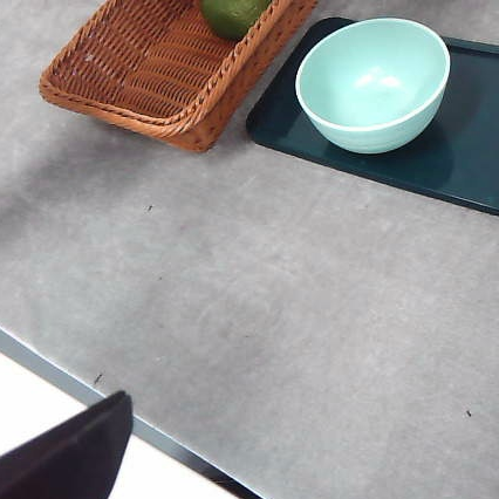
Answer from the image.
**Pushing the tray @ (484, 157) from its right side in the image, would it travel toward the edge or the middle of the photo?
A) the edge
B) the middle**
B) the middle

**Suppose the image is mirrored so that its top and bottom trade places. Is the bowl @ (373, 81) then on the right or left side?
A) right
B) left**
A) right

